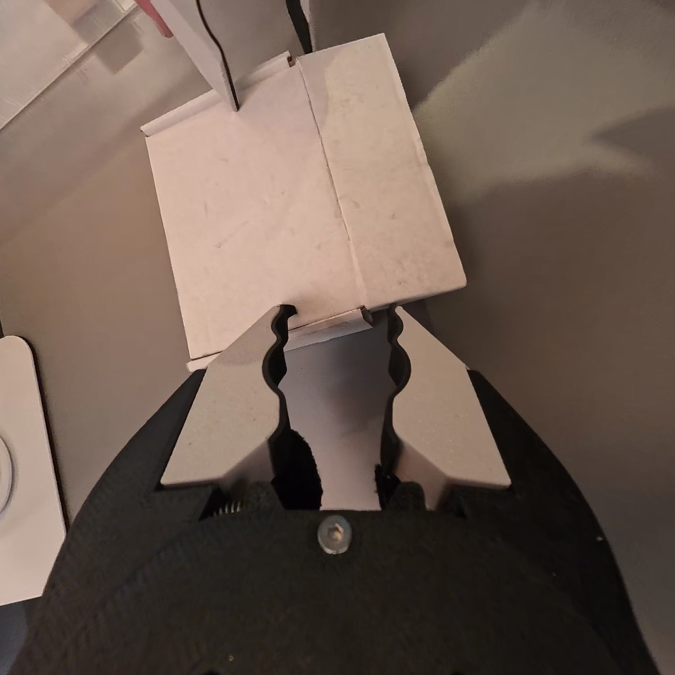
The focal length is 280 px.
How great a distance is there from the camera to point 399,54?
198 millimetres

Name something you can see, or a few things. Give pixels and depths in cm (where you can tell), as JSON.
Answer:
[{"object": "closed white mailer box", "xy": [292, 204], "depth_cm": 15.4}, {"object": "clear tray", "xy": [47, 62]}, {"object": "grey table", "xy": [547, 255], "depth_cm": 16.9}]

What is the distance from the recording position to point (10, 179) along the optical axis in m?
0.283

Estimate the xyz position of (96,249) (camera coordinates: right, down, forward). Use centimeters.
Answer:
(-21.4, -7.8, 25.1)

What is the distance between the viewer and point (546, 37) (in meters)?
0.176

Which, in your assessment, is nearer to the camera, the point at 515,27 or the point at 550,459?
the point at 550,459

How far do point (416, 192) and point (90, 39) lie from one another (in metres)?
0.358

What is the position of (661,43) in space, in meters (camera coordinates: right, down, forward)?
(0.185, -0.168, 0.162)

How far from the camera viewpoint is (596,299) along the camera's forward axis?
162 mm

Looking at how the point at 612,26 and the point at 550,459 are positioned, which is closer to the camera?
the point at 550,459

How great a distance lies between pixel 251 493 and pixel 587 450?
0.189 m

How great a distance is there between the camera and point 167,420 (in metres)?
0.075

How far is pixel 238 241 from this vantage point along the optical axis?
0.159 m

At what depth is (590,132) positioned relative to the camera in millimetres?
168

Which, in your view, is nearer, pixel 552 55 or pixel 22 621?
pixel 552 55

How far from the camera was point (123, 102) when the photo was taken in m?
0.255

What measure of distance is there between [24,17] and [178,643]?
0.432 m

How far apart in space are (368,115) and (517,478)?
175mm
